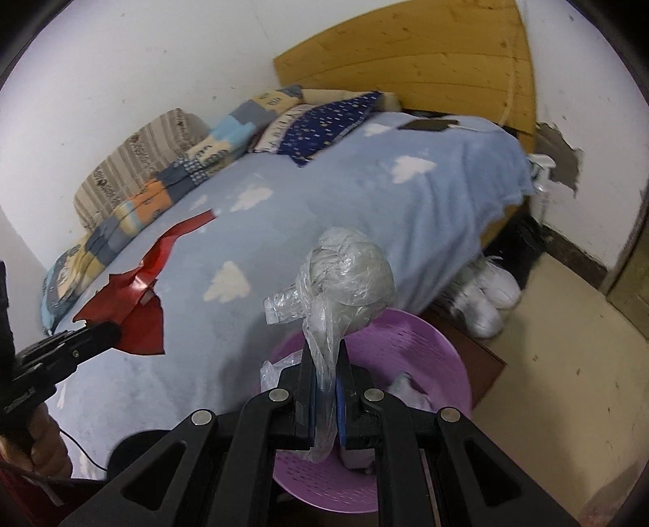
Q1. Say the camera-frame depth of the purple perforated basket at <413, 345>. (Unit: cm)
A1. 25.0

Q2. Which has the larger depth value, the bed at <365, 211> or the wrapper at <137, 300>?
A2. bed

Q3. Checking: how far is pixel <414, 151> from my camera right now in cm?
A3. 42.4

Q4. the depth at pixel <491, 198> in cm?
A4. 35.2

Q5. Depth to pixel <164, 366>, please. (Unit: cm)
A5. 31.7

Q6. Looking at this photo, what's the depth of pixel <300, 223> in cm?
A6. 41.5

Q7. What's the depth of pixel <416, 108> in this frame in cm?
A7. 59.6

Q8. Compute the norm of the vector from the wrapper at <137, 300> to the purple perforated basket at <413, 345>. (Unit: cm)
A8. 25.7

